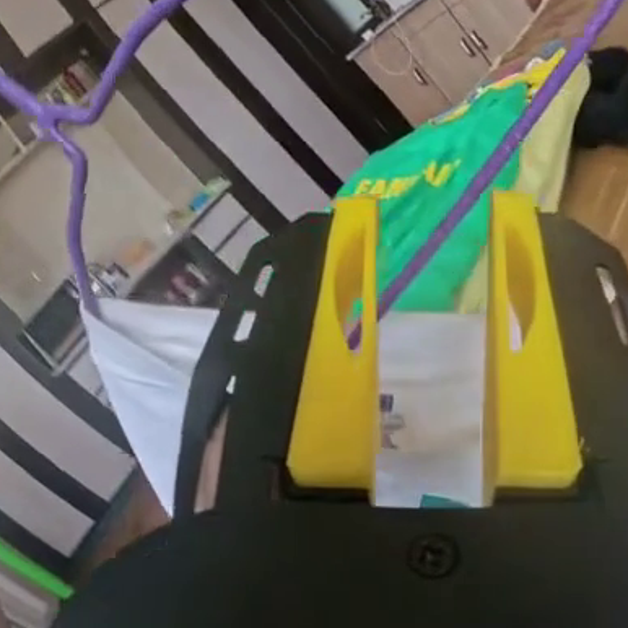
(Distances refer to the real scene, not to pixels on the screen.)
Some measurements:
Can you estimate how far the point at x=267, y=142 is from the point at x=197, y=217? ~34.8 inches
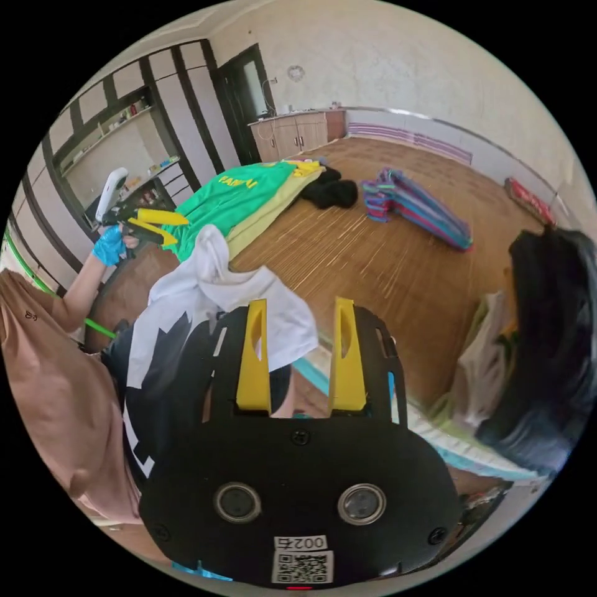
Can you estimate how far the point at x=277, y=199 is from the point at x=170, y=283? ~19.3 inches
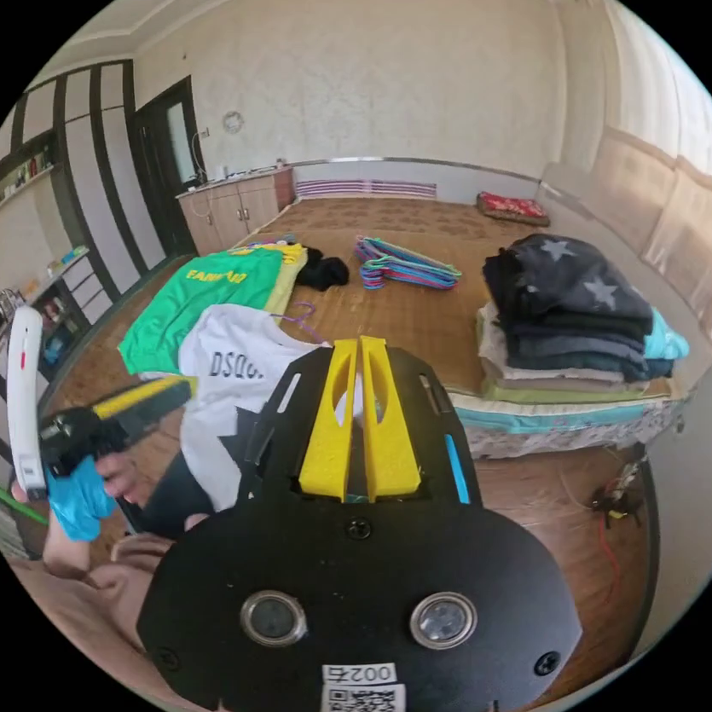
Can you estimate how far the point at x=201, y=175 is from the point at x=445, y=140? ~120.0 inches
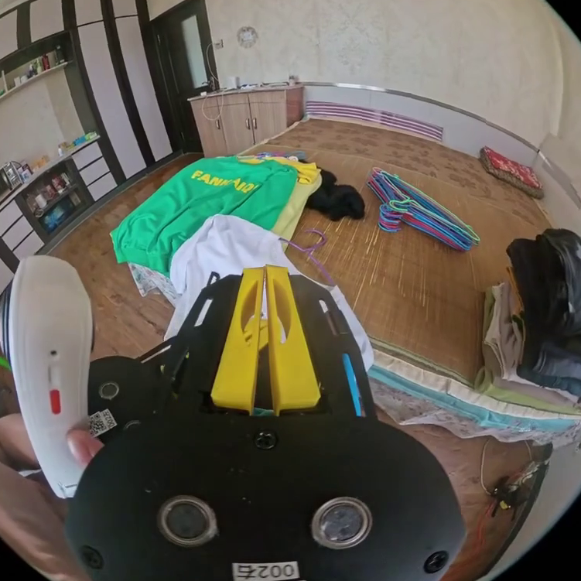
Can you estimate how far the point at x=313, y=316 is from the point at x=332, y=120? ~105.7 inches
